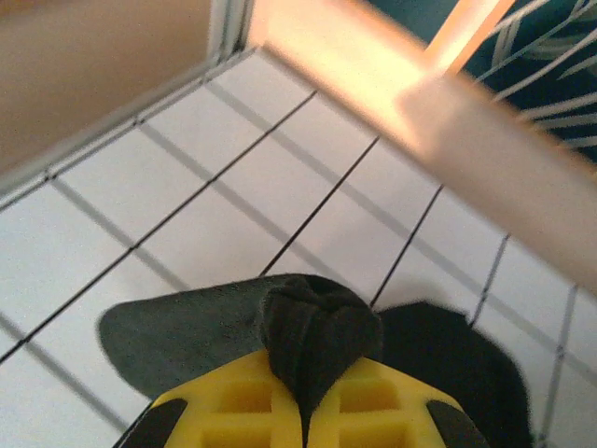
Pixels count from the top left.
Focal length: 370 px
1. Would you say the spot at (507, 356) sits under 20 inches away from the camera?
yes
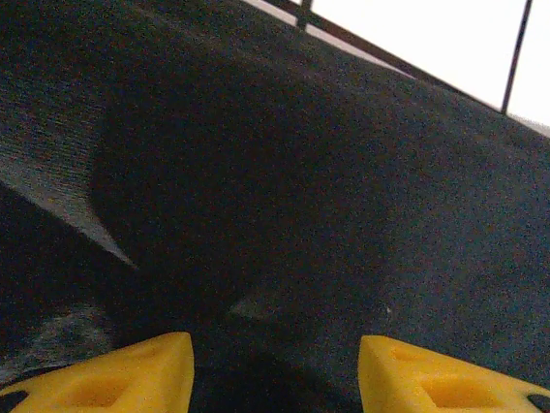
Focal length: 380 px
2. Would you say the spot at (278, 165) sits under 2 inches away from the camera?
no
